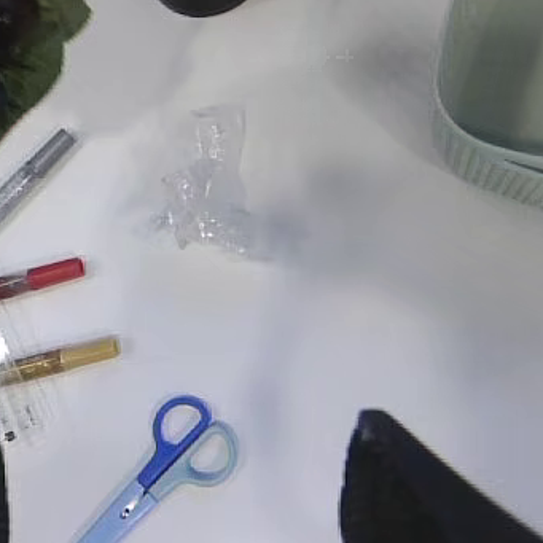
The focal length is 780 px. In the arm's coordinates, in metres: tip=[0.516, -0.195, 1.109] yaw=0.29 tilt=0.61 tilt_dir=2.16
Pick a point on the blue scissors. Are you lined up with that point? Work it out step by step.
Blue scissors: pixel (171, 468)
Going straight down, the gripper lands at: (277, 403)
Error right in the image: about -0.060 m
Error up in the image: about -0.035 m
Image right, in the arm's axes = (cos(yaw), sin(yaw)) = (cos(0.29), sin(0.29)) = (0.958, 0.286)
Image up, in the arm's axes = (-sin(yaw), cos(yaw)) = (-0.286, 0.958)
Move = error right * image right + error up * image up = -0.060 * (0.958, 0.286) + (-0.035) * (-0.286, 0.958) = (-0.047, -0.051) m
Target = tip + move = (0.516, -0.195) + (-0.047, -0.051) = (0.469, -0.246) m
Length of the move = sqrt((-0.047)^2 + (-0.051)^2) = 0.069 m
Lined up (within 0.02 m)? 0.069 >= 0.02, so no
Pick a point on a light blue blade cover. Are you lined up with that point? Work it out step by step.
Light blue blade cover: pixel (112, 527)
Going straight down, the gripper lands at: (277, 403)
Error right in the image: about -0.092 m
Error up in the image: about -0.067 m
Image right, in the arm's axes = (cos(yaw), sin(yaw)) = (cos(0.29), sin(0.29)) = (0.958, 0.286)
Image up, in the arm's axes = (-sin(yaw), cos(yaw)) = (-0.286, 0.958)
Move = error right * image right + error up * image up = -0.092 * (0.958, 0.286) + (-0.067) * (-0.286, 0.958) = (-0.069, -0.090) m
Target = tip + move = (0.516, -0.195) + (-0.069, -0.090) = (0.447, -0.285) m
Length of the move = sqrt((-0.069)^2 + (-0.090)^2) = 0.113 m
Lined up (within 0.02 m)? 0.113 >= 0.02, so no
